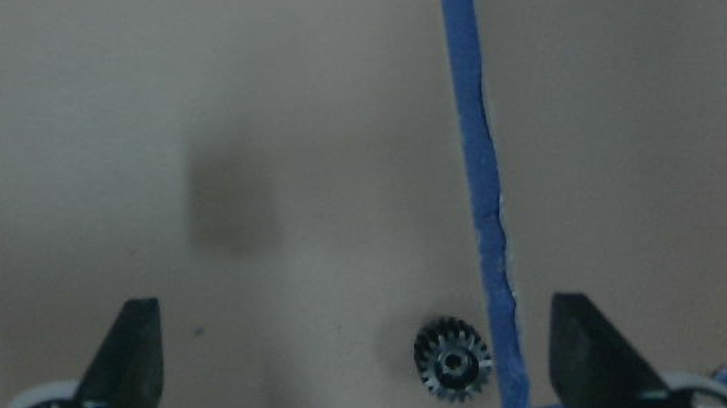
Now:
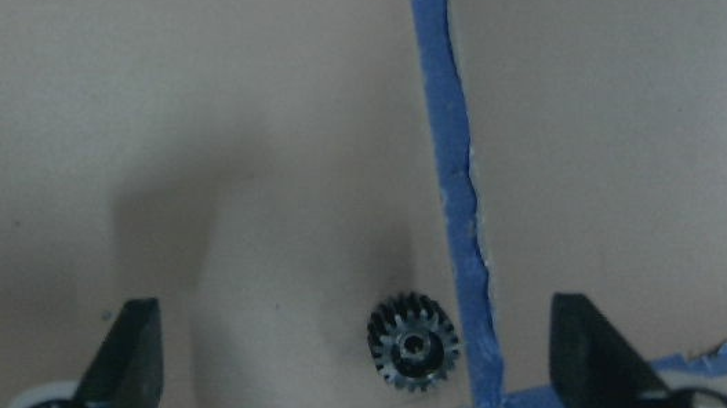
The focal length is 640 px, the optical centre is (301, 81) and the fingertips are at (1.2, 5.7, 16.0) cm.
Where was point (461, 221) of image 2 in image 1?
[492, 257]
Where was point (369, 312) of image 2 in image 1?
[415, 334]
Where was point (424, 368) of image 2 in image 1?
[463, 381]
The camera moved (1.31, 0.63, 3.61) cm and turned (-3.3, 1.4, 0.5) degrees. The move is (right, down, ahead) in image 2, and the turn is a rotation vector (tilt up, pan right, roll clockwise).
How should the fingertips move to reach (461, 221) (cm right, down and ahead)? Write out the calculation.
Match in image 1: (492, 257)
Lens distortion: small
With the camera's turn undone = (492, 257) rotated by (3.3, -1.4, -0.5) degrees = (474, 215)
Disparity in x = 474 − 461 = 13 px
Pixels from centre = 474 − 301 = 173 px
Depth = (focal length × move right − pixels from centre × move ahead) / disparity = (640 × 1.31 − 173 × 3.61) / 13 = (838.4 − 624.53) / 13 = 213.87 / 13 = 16.5 cm
Right of the camera = (x − centre x) × depth / focal length = (461 − 301) × 16.5 / 640 = 4.1 cm
Down from the camera = (y − centre y) × depth / focal length = (221 − 81) × 16.5 / 640 = 3.6 cm
From the fingertips = (right, down, depth) − fingertips = (4.1, 3.6, 16.5) − (1.2, 5.7, 16.0) = (2.9, -2.1, 0.5) cm
Between the fingers? no
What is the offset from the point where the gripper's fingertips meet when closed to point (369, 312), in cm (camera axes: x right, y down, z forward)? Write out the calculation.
Match in image 1: (415, 334)
Lens distortion: small
With the camera's turn undone = (415, 334) rotated by (3.3, -1.4, -0.5) degrees = (399, 290)
Disparity in x = 399 − 369 = 30 px
Pixels from centre = 399 − 301 = 98 px
Depth = (focal length × move right − pixels from centre × move ahead) / disparity = (640 × 1.31 − 98 × 3.61) / 30 = (838.4 − 353.78) / 30 = 484.62 / 30 = 16.2 cm
Right of the camera = (x − centre x) × depth / focal length = (369 − 301) × 16.2 / 640 = 1.7 cm
Down from the camera = (y − centre y) × depth / focal length = (312 − 81) × 16.2 / 640 = 5.8 cm
From the fingertips = (right, down, depth) − fingertips = (1.7, 5.8, 16.2) − (1.2, 5.7, 16.0) = (0.5, 0.1, 0.2) cm
Between the fingers? yes
